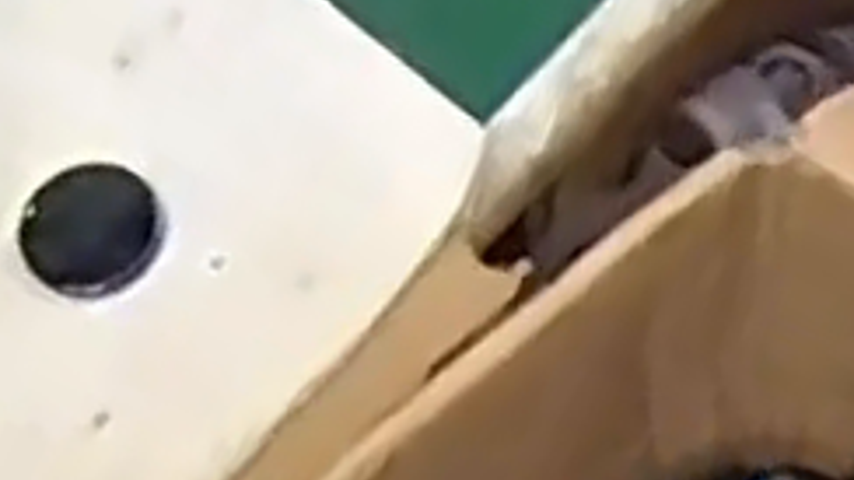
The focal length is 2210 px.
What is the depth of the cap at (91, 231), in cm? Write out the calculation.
Endpoints: (18, 231), (165, 231)
True size ≈ 4.0 cm
Size in pixels = 165 - 18 = 147 px
Distance from the camera = focal length × true size / size in pixels = 2210 × 4.0 / 147 = 60.1 cm
